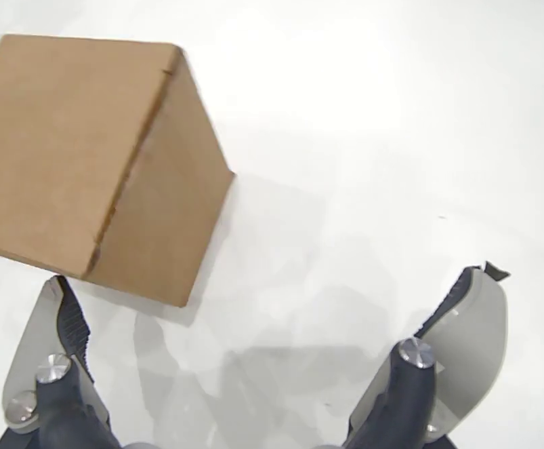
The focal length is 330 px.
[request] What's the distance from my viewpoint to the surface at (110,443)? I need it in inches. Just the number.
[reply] 2.3
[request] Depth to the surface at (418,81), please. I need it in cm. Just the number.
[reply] 19.5
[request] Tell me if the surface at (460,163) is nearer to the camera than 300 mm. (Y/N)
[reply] Y
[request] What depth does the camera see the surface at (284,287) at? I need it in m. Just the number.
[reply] 0.164
